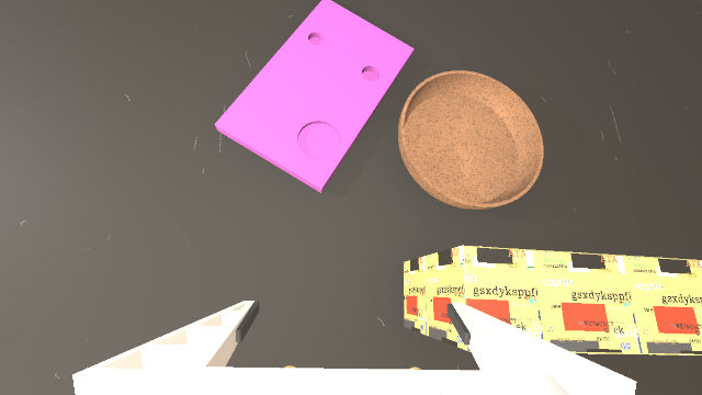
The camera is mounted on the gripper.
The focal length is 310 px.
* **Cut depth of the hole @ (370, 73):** 0.8cm
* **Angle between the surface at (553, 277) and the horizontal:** 0 degrees
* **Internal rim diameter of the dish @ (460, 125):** 13.2cm
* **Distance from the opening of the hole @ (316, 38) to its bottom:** 0.7cm
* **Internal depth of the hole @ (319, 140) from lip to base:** 0.4cm
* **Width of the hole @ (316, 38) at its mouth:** 1.6cm
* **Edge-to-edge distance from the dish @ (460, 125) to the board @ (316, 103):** 2.3cm
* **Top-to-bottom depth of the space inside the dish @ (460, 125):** 2.5cm
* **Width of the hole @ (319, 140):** 3.9cm
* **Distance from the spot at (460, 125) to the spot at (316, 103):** 14.6cm
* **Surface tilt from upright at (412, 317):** 0 degrees
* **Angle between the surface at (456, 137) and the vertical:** 90 degrees
